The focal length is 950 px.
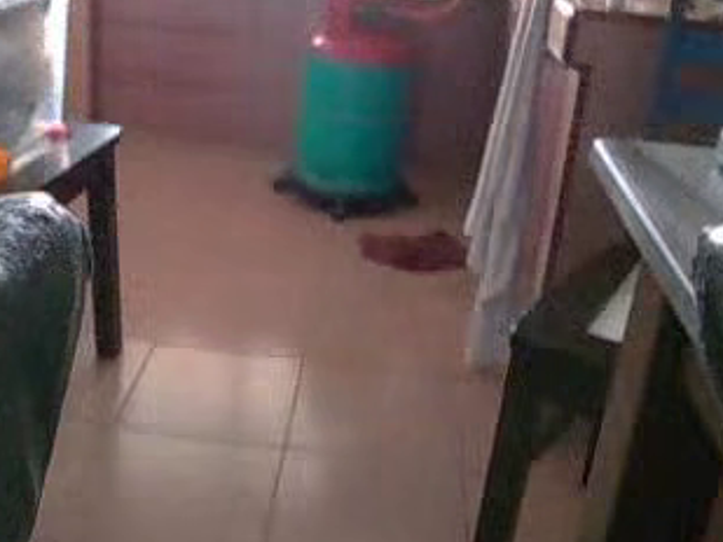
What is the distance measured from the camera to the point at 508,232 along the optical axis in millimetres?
1556

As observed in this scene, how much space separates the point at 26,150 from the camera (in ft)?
4.374

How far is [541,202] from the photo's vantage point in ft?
4.754

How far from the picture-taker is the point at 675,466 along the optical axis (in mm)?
583

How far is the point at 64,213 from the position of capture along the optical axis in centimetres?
9.8

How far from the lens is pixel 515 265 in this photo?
1587mm

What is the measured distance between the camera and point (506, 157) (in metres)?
1.516

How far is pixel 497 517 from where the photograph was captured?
1063 mm

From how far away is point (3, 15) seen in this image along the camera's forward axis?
1212 millimetres
